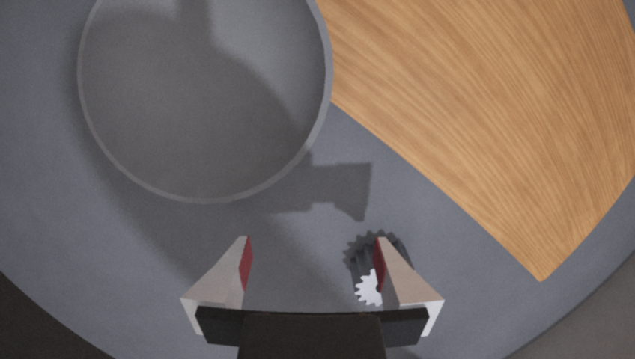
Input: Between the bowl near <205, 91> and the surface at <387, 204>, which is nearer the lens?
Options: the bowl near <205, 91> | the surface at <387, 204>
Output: the bowl near <205, 91>
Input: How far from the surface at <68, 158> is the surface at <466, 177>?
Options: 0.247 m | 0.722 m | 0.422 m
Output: 0.247 m
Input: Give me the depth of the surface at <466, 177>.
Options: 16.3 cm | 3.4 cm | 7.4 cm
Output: 16.3 cm
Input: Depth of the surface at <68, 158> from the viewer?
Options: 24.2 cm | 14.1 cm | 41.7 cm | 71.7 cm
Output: 14.1 cm
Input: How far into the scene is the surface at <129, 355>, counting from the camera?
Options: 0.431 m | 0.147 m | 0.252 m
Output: 0.252 m
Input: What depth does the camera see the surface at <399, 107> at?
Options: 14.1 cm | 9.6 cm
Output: 14.1 cm
